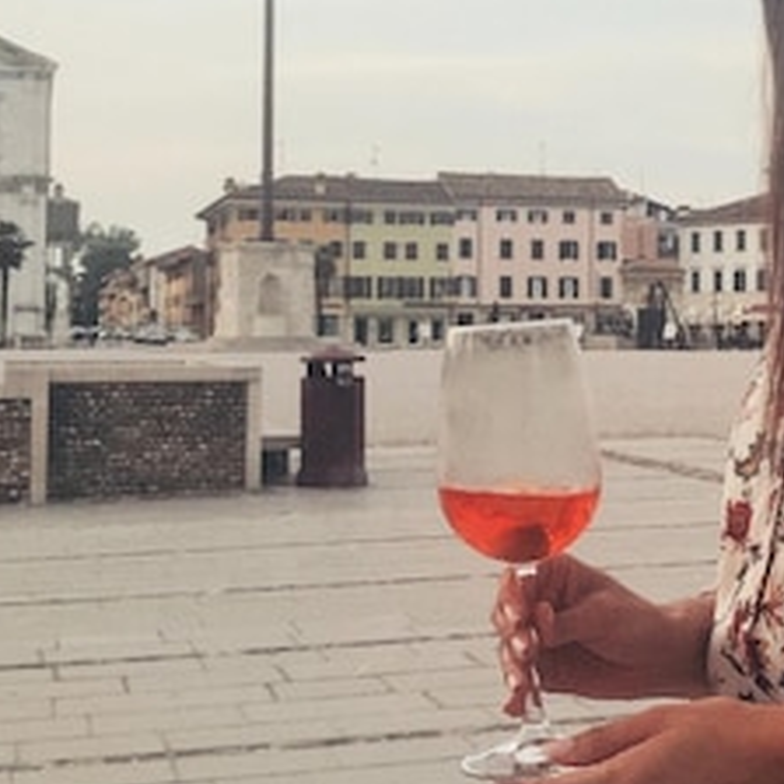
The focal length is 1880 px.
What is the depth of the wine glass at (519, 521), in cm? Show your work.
Edge pixels: (519, 323), (519, 774)
Real span ≈ 31.6 cm
Apparent span = 774 − 323 = 451 px
Distance = focal length × real span ÷ apparent span = 1880 × 31.6 ÷ 451 = 131.7 cm
